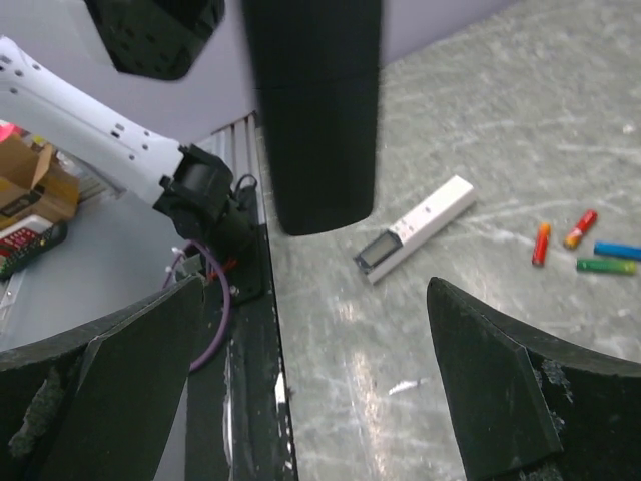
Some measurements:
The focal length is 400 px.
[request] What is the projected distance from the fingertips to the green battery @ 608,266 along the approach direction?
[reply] 12.2 centimeters
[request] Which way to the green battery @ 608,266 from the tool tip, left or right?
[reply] Right
